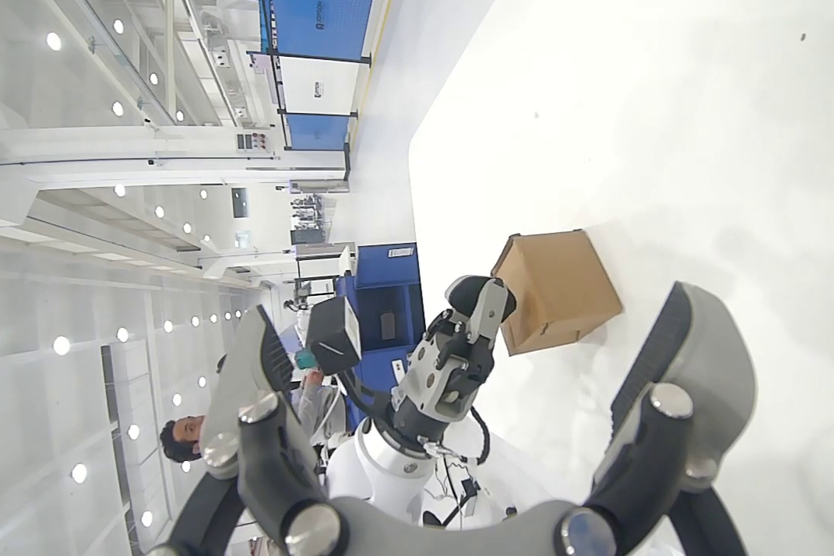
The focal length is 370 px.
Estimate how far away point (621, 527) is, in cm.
6.1
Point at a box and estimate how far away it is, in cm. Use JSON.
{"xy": [556, 276], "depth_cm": 33.1}
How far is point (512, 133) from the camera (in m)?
0.47
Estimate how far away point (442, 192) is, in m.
0.71
